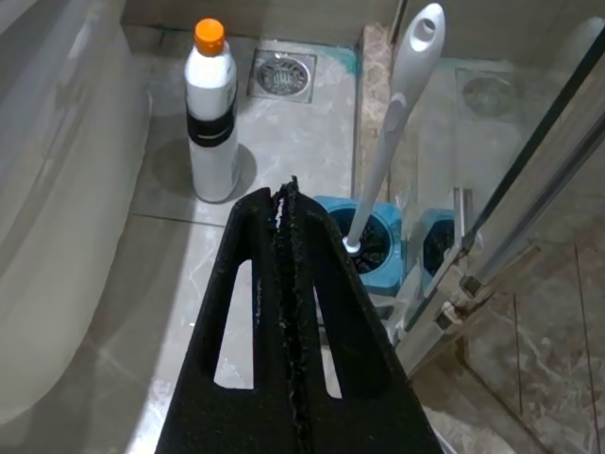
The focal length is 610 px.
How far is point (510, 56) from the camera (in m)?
0.370
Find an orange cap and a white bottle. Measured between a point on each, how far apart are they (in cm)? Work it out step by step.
Orange cap: at (210, 34), depth ≈ 62.0 cm
White bottle: at (210, 79), depth ≈ 64.2 cm
Gap across the image ≈ 4.1 cm
Depth gap = 64.2 - 62.0 = 2.2 cm
Straight-line distance = √(gap across the image² + depth gap²) = √(4.1² + 2.2²) = 4.7 cm
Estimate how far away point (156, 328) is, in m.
0.749
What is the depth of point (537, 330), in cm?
70.6
